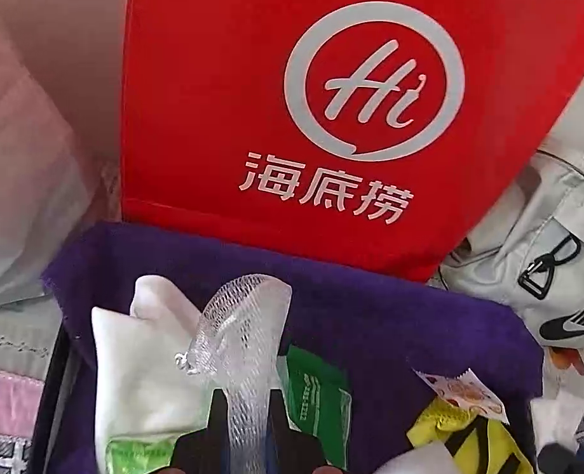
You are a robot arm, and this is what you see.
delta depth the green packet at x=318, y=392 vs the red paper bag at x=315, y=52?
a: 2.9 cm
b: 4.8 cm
b
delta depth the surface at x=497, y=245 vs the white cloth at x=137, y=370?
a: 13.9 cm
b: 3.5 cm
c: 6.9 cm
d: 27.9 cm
a
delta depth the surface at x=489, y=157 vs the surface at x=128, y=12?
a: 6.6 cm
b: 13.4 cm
a
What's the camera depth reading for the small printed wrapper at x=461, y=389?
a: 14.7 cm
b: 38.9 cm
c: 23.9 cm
c
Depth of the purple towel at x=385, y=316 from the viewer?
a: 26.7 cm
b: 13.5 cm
a
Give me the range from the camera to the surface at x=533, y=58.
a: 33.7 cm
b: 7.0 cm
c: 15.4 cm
c
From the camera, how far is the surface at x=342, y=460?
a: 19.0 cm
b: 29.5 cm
a
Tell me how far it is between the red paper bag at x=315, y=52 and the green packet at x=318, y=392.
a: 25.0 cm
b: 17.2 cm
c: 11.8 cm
b
